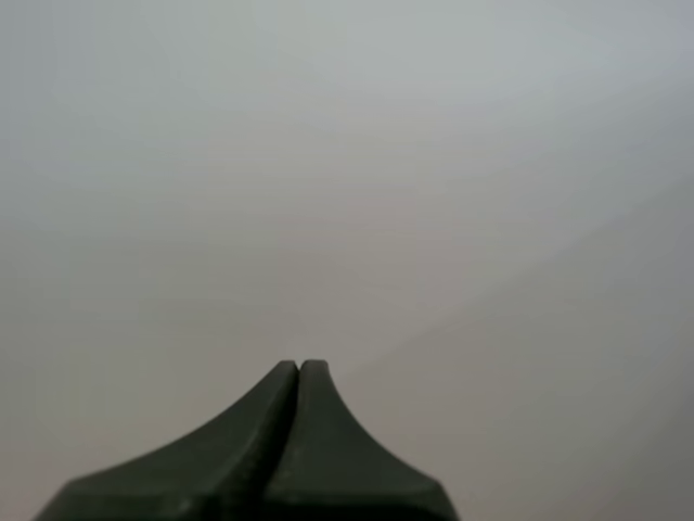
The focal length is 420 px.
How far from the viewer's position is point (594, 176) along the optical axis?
37.7 cm

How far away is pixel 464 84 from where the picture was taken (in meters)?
0.364

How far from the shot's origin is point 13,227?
17.22 inches

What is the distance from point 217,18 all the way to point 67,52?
0.487ft

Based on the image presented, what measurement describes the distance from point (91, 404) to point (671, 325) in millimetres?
640

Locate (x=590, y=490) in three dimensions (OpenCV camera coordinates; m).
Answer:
(0.272, 0.254, 0.469)

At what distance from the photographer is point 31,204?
1.405 feet

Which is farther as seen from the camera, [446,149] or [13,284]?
[13,284]

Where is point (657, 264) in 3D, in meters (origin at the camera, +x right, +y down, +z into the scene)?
(0.292, -0.001, 0.394)

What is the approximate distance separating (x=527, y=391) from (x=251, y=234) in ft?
1.083

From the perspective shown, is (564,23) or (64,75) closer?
(564,23)

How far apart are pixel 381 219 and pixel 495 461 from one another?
0.998 feet

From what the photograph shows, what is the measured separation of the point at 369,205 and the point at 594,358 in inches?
10.96

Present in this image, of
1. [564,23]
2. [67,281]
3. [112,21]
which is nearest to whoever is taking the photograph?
[564,23]

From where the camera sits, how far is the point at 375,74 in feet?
1.205

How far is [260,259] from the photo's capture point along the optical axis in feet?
1.394

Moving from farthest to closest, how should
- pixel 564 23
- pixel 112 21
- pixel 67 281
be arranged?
pixel 67 281, pixel 112 21, pixel 564 23

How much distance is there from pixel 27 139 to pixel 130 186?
111 millimetres

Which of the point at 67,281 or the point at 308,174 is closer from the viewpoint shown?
the point at 308,174

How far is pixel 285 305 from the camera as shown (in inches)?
17.20

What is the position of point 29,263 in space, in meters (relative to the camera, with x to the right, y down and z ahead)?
(-0.345, -0.002, 0.448)

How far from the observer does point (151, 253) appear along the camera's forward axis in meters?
0.432

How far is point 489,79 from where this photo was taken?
0.362 meters
